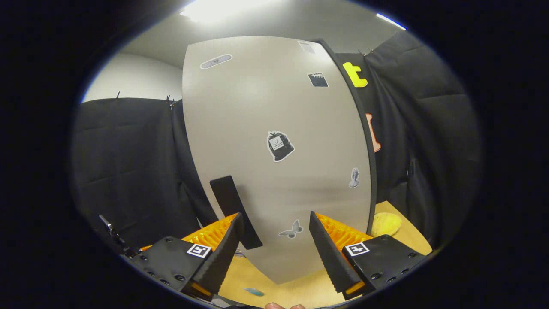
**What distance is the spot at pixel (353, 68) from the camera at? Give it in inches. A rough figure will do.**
~28 in.

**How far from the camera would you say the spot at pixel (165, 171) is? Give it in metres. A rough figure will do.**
~0.70 m.

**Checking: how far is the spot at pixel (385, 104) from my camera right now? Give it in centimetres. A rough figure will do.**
~67 cm.

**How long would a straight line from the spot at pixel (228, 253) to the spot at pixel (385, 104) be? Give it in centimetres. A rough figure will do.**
~114 cm.

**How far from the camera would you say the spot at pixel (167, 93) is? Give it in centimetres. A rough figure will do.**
~132 cm.

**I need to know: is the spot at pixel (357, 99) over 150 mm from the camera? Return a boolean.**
True

